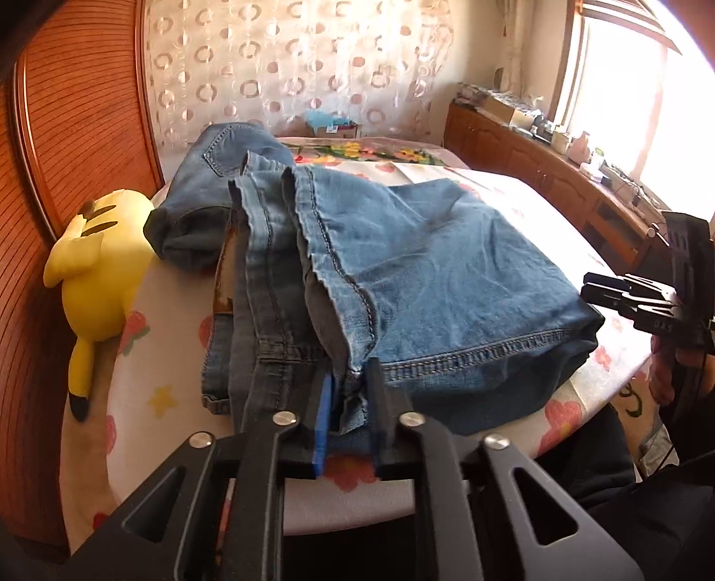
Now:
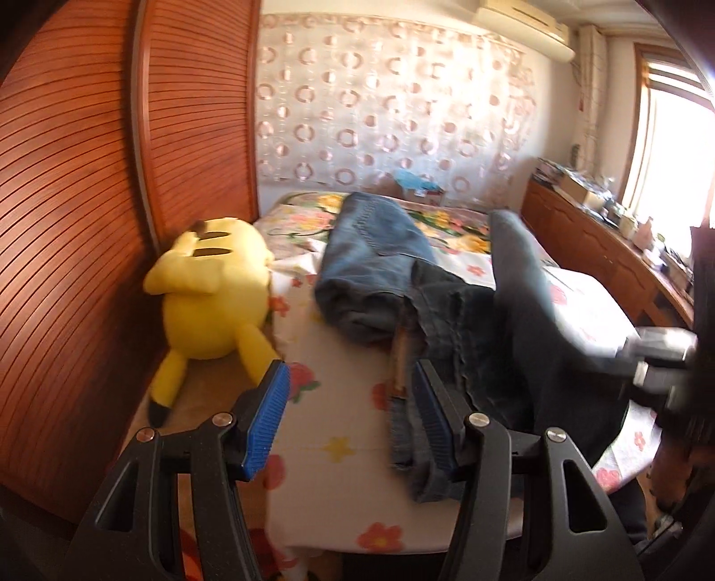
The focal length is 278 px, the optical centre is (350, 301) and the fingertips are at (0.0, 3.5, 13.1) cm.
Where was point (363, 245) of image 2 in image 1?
[207, 172]
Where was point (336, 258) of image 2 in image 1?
[175, 192]
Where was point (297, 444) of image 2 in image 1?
[124, 401]
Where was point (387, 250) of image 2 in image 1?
[230, 170]
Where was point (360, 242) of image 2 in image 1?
[205, 170]
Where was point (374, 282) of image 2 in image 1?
[196, 201]
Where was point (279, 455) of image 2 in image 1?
[111, 415]
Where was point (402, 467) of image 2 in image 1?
[212, 399]
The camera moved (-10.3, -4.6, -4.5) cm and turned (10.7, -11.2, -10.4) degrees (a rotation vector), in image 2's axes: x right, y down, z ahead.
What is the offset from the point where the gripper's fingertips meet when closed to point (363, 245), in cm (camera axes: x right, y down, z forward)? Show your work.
In image 1: (207, 172)
Lens distortion: too large to triangulate
Depth by eye ≈ 36.5 cm
Right of the camera = (x - centre x) * depth / focal length = (363 - 350) * 36.5 / 278 = 1.7 cm
Down from the camera = (y - centre y) * depth / focal length = (245 - 301) * 36.5 / 278 = -7.4 cm
Offset = (right, down, depth) - fingertips = (1.7, -7.4, 36.5) - (0.0, 3.5, 13.1) = (1.7, -10.9, 23.4) cm
If I closed now, would that point be between the fingertips? no
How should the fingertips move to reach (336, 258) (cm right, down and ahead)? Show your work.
In image 1: (175, 192)
Lens distortion: too large to triangulate
Depth by eye ≈ 33.8 cm
Right of the camera = (x - centre x) * depth / focal length = (336 - 350) * 33.8 / 278 = -1.7 cm
Down from the camera = (y - centre y) * depth / focal length = (258 - 301) * 33.8 / 278 = -5.2 cm
Offset = (right, down, depth) - fingertips = (-1.7, -5.2, 33.8) - (0.0, 3.5, 13.1) = (-1.7, -8.7, 20.7) cm
If I closed now, would that point be between the fingertips? no
